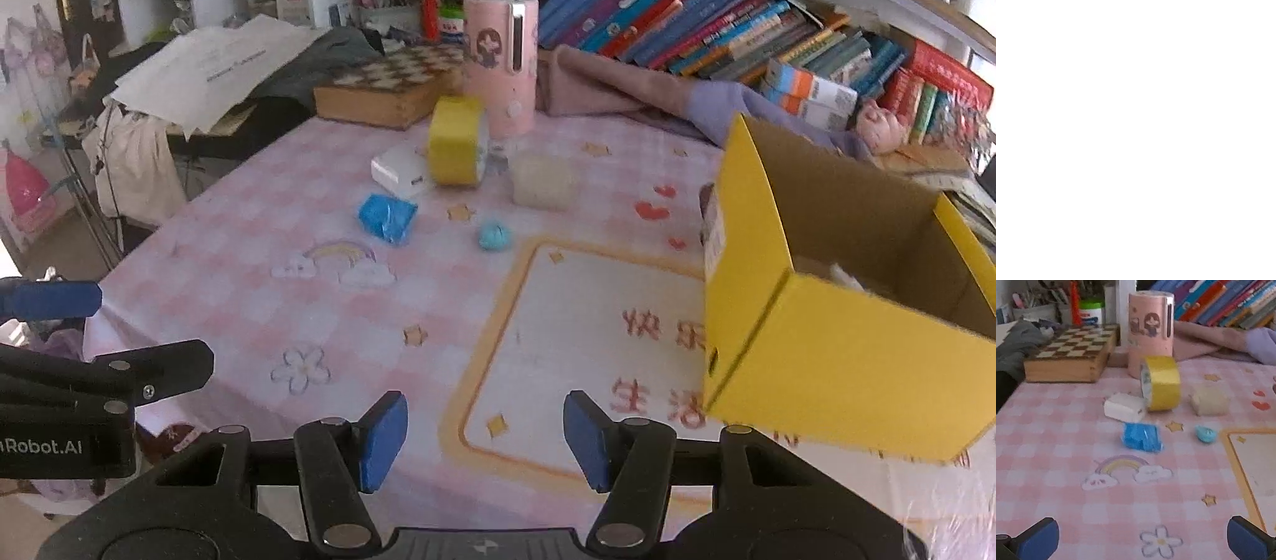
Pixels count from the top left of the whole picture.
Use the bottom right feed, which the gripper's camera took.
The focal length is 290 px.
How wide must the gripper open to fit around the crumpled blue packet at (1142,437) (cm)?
Probably around 4.9 centimetres.
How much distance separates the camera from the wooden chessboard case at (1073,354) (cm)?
It's 52.3 centimetres away.
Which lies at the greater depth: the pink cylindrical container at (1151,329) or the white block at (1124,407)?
It would be the pink cylindrical container.
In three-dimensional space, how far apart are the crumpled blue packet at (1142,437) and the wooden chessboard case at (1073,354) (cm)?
My estimate is 26.4 centimetres.
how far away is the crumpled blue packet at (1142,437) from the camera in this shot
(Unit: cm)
Its depth is about 36.9 centimetres.
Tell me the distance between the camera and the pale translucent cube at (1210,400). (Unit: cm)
It's 43.3 centimetres away.
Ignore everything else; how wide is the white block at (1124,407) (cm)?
My estimate is 6.2 centimetres.
